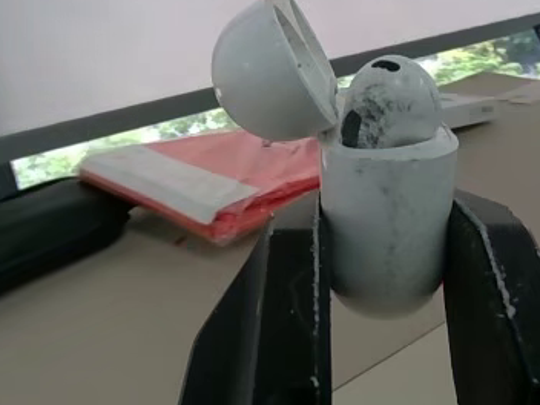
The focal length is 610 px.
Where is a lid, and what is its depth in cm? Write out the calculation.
Location: (275, 82)
Opposite edges: (239, 12), (302, 137)
Apparent size = √((302 - 239)² + (137 - 12)²) = 140 px
Real size ≈ 1.9 cm
Depth = focal length · real size / apparent size = 610 · 1.9 / 140 = 8.3 cm
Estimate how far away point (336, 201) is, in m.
0.09
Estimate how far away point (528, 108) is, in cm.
63.9
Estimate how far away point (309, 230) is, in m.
0.08
